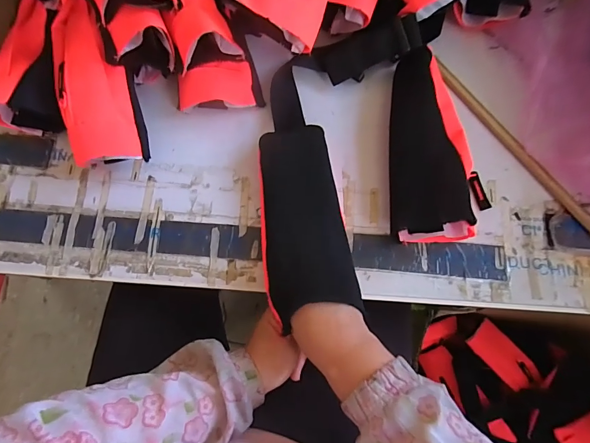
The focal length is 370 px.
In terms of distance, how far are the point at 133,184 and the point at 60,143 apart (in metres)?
0.111

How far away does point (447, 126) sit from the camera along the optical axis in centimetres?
42.9

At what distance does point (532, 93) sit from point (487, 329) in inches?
25.96

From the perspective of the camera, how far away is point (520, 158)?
463mm

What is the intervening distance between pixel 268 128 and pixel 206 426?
0.330 m

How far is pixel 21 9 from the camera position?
15.85 inches

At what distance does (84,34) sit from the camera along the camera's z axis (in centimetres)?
39.0

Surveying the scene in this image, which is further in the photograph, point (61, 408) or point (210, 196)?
point (210, 196)

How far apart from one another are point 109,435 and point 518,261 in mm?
440

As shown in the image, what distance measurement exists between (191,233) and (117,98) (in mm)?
175

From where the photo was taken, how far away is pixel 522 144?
1.529ft

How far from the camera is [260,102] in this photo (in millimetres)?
455

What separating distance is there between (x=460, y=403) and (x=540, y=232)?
2.039 feet

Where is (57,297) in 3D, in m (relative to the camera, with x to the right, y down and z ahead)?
(-0.743, 0.235, 1.083)

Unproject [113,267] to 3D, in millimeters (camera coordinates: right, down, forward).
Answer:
(-209, 52, 402)

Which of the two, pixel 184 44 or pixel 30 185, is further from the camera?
pixel 30 185

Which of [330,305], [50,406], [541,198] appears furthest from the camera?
[541,198]

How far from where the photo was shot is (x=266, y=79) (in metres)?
0.463

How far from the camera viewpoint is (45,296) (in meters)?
1.064

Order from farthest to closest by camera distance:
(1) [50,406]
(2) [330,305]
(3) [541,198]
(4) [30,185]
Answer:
1. (3) [541,198]
2. (4) [30,185]
3. (2) [330,305]
4. (1) [50,406]

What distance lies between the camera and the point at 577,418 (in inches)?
34.52

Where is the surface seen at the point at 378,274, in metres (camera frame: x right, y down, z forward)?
(0.090, 0.058, 0.422)
